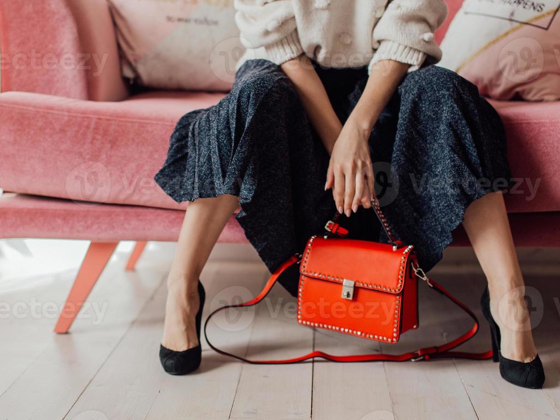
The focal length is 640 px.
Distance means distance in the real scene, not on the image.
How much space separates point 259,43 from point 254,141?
26cm

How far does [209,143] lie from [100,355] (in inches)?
17.6

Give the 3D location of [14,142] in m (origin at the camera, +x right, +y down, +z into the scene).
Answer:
(-0.51, -0.13, 1.22)

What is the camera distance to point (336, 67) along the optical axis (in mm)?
1269

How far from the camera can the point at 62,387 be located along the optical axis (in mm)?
1051

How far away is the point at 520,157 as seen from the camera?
1164 mm

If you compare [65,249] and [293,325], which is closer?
[293,325]

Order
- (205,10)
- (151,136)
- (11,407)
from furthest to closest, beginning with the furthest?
(205,10) → (151,136) → (11,407)

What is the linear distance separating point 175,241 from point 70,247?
0.77m

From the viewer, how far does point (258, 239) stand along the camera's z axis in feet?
3.73

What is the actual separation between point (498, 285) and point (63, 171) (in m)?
0.82

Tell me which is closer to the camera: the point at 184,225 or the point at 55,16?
the point at 184,225

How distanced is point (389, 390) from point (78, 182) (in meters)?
0.69

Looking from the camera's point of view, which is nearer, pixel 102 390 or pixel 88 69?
pixel 102 390

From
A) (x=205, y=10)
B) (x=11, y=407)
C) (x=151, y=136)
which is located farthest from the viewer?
(x=205, y=10)

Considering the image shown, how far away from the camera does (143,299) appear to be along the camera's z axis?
1.51m

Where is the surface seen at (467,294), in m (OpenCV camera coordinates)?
(0.46, 0.21, 1.57)

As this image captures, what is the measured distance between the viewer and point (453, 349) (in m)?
1.22

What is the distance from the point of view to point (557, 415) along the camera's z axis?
0.95 metres

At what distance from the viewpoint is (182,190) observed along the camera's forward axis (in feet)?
3.71

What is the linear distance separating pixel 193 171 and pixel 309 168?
0.21 meters

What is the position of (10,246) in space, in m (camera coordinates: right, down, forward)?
(-0.81, 0.11, 1.91)

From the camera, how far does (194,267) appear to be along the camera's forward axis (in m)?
1.13
